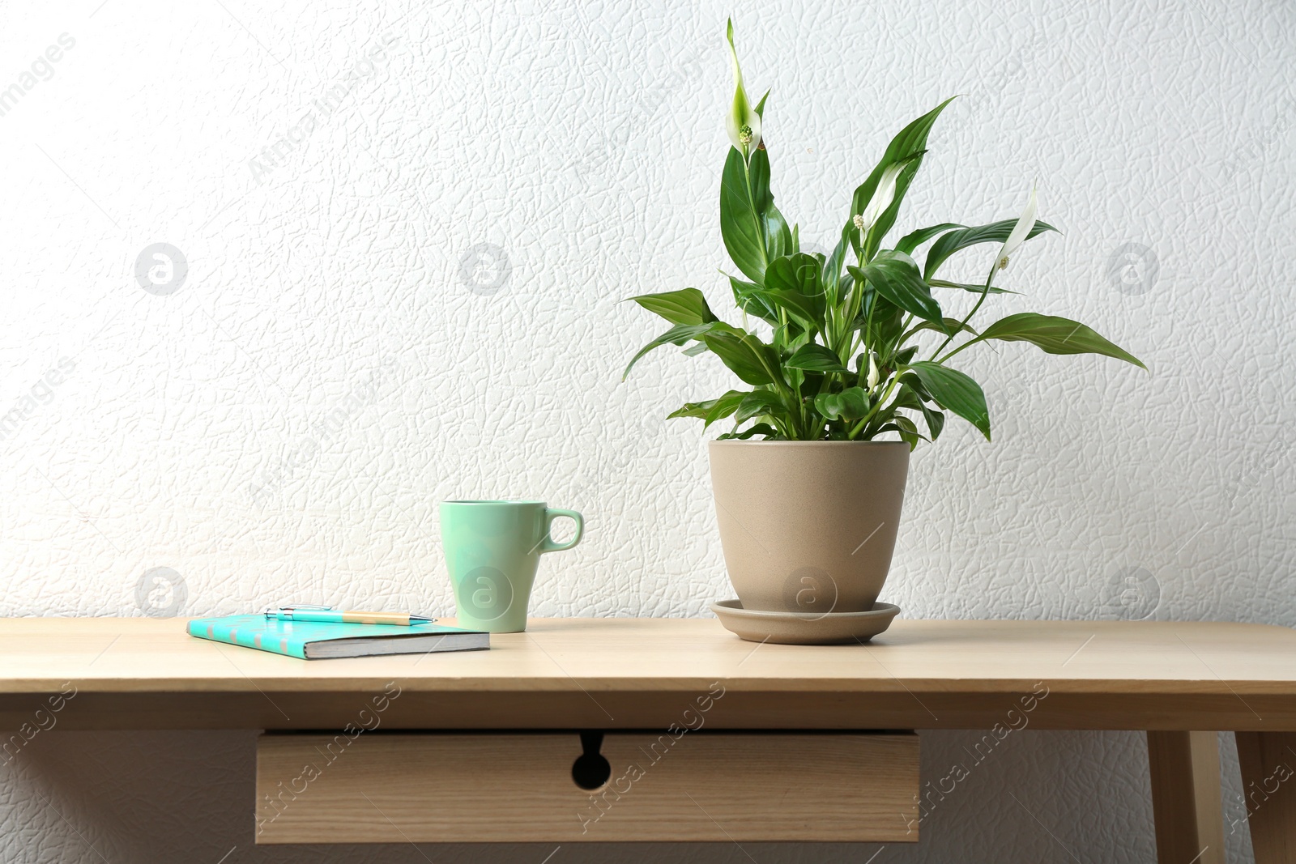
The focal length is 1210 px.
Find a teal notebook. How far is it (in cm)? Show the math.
Location: (334, 636)
Edge pixels: (189, 631), (488, 644)
Size in pixels = sqrt((488 - 189)^2 + (644 - 631)^2) = 299 px
Actual size ≈ 22.1 cm
Distance = focal length * actual size / size in pixels = 1210 * 22.1 / 299 = 89.4 cm
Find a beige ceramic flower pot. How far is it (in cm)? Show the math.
Location: (809, 521)
Edge pixels: (721, 521), (897, 521)
Size in pixels = 897 - 721 = 176 px
Actual size ≈ 14.0 cm
Distance = focal length * actual size / size in pixels = 1210 * 14.0 / 176 = 96.2 cm
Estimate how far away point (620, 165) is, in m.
1.200
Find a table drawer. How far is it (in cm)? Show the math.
Location: (599, 811)
Edge pixels: (257, 790), (915, 785)
Size in pixels = sqrt((915 - 257)^2 + (790 - 785)^2) = 658 px
Actual size ≈ 44.6 cm
Distance = focal length * actual size / size in pixels = 1210 * 44.6 / 658 = 82.0 cm
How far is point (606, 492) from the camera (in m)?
1.186
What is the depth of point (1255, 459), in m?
1.218
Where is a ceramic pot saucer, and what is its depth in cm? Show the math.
Location: (803, 624)
Edge pixels: (721, 622), (889, 626)
Size in pixels = sqrt((889 - 721)^2 + (626 - 622)^2) = 168 px
Actual size ≈ 13.3 cm
Distance = focal length * actual size / size in pixels = 1210 * 13.3 / 168 = 95.8 cm
